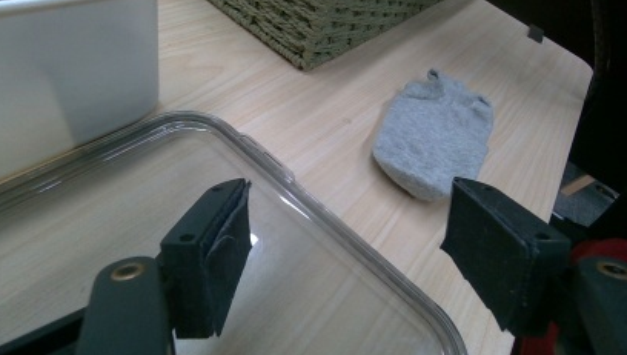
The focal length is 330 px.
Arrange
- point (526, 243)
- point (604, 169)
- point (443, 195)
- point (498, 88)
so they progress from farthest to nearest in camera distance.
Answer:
point (604, 169) → point (498, 88) → point (443, 195) → point (526, 243)

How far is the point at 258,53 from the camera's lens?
251 millimetres

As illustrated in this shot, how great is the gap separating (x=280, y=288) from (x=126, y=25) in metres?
0.128

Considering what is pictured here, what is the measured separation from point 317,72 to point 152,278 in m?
0.219

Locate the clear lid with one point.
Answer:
(314, 301)

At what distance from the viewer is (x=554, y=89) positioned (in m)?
0.357

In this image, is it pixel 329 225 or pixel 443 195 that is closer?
pixel 329 225

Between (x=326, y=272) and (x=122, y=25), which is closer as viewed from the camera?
(x=122, y=25)

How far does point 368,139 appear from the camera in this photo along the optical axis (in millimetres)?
228

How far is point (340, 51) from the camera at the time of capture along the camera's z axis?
0.893ft

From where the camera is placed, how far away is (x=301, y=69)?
253 millimetres

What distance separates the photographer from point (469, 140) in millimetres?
241

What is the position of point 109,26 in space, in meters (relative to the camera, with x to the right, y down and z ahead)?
(-0.079, -0.058, 0.130)

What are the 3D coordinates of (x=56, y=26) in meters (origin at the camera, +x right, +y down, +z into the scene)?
(-0.088, -0.052, 0.115)

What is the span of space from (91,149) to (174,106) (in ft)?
0.173

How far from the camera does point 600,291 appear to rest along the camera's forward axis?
0.188ft

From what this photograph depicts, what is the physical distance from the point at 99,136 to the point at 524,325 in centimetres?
18.7

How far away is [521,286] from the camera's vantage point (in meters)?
0.070
